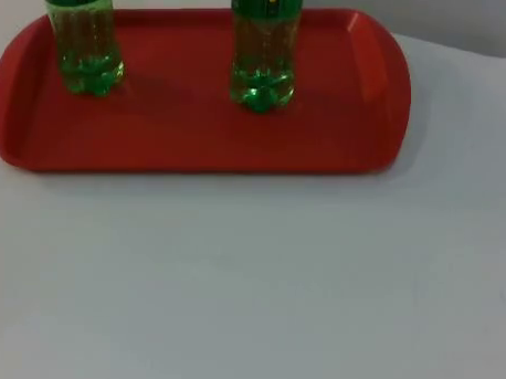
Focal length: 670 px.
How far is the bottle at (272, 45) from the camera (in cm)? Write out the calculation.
True size ≈ 5.2 cm
Endpoints: (235, 45), (294, 46)
Size in the image = √((294 − 235)² + (46 − 45)²) = 59 px
Depth = focal length × true size / size in the image = 670 × 5.2 / 59 = 59.1 cm
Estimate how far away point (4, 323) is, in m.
0.49
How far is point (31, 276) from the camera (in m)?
0.52
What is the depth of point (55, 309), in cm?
49.6
